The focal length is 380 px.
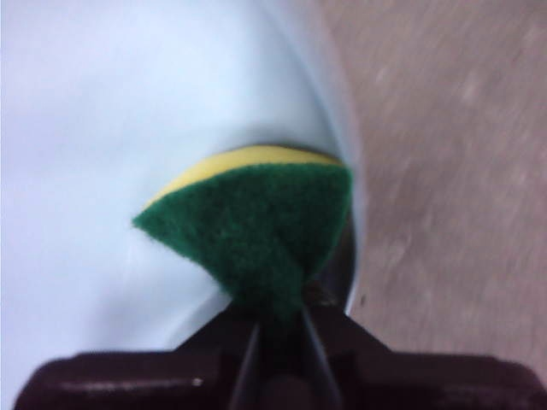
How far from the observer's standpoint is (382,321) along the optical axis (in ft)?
0.89

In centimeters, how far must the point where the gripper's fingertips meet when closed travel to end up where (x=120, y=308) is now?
14.9

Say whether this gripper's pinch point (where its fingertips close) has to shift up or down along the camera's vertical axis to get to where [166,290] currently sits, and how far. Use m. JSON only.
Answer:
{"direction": "down", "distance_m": 0.029}

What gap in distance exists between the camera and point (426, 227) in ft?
0.95

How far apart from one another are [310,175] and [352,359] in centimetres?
5.8

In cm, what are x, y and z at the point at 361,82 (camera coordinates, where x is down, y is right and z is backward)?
(-9.5, 6.4, -30.2)

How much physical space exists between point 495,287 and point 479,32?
21.2 centimetres

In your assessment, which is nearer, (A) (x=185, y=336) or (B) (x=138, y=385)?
(B) (x=138, y=385)

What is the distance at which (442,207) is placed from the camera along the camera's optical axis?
0.29 m

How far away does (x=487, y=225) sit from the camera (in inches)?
11.73

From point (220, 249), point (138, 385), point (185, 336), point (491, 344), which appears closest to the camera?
point (138, 385)

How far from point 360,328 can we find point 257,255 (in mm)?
31

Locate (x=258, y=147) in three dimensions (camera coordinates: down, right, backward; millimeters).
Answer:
(-28, -11, -192)

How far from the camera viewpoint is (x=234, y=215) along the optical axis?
3.92 inches

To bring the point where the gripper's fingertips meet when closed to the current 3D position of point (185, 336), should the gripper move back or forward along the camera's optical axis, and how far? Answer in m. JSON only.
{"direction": "forward", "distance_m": 0.105}

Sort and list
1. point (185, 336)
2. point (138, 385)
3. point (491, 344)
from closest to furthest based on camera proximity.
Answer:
1. point (138, 385)
2. point (185, 336)
3. point (491, 344)

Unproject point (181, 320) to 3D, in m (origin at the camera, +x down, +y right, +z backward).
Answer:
(0.073, -0.061, -0.239)

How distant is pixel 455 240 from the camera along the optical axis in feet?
0.95

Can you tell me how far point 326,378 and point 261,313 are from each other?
1.13 inches

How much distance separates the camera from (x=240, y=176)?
0.10 meters

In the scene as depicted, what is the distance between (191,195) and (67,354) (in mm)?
186

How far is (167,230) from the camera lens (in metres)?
0.11

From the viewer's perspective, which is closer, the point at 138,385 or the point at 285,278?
the point at 138,385

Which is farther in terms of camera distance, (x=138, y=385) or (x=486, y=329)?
(x=486, y=329)

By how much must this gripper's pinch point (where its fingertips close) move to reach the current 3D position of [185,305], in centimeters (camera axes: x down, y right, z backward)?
(3.8, -5.9, -10.8)

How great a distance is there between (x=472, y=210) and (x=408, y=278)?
7.5cm

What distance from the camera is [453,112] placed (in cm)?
31.0
